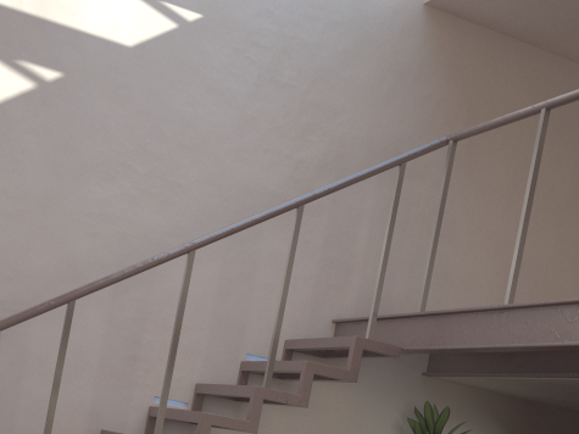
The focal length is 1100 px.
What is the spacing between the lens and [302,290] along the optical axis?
6774 mm

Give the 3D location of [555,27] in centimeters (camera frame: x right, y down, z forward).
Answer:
(163, -112, 732)

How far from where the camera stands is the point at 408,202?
7.15 metres

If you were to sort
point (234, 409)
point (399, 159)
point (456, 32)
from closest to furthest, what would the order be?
point (399, 159) < point (234, 409) < point (456, 32)

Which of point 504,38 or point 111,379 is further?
point 504,38

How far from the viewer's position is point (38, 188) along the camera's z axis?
6.19 metres

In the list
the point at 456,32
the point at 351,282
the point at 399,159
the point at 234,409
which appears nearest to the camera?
the point at 399,159

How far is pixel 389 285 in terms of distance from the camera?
7.02m

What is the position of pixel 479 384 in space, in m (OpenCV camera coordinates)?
(1.19, 1.04, 6.91)

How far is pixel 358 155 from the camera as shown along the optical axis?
7.04 metres

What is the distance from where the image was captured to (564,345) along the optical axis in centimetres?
472

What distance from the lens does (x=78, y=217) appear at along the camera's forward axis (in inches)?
247

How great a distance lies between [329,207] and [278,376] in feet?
3.52

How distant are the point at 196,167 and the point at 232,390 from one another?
1409mm

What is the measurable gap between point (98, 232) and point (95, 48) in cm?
100

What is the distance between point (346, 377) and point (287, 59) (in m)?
2.08

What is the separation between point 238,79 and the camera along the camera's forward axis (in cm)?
676

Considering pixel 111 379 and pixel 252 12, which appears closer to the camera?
pixel 111 379

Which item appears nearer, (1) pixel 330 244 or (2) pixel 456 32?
(1) pixel 330 244

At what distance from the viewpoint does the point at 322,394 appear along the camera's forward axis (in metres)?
6.75

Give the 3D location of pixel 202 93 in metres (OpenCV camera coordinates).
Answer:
(-0.50, -0.69, 6.66)

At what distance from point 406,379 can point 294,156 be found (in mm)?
1545

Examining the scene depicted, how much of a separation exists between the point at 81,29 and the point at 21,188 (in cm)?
94
